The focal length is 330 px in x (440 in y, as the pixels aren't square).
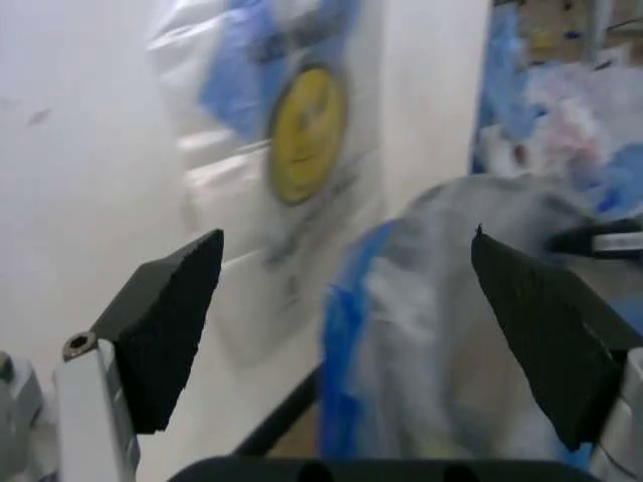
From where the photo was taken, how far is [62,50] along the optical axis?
0.237 m

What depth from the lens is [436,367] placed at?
197 mm

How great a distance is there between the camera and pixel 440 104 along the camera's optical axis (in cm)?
62.2

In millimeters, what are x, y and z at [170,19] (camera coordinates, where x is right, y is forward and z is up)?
(-125, 274, 141)

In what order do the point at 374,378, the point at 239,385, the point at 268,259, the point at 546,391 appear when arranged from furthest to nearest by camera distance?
the point at 239,385 > the point at 268,259 > the point at 374,378 > the point at 546,391

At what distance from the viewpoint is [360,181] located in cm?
49.7

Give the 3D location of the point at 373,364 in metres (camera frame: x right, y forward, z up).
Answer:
(0.035, 0.210, -0.058)

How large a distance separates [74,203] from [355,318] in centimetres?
23.9

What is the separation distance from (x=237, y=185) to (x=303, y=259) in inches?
4.59

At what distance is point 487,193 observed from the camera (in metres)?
0.262

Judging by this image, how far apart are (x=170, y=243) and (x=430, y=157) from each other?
1.664 feet

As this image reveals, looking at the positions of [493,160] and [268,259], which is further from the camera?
[493,160]

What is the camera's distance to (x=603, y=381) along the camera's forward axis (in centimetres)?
7.3

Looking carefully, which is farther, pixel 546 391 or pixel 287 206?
pixel 287 206

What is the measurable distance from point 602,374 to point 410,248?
0.518ft

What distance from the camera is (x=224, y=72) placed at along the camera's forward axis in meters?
0.301

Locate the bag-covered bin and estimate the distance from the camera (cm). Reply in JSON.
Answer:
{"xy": [452, 332], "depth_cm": 20.8}

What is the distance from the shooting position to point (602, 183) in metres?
0.747
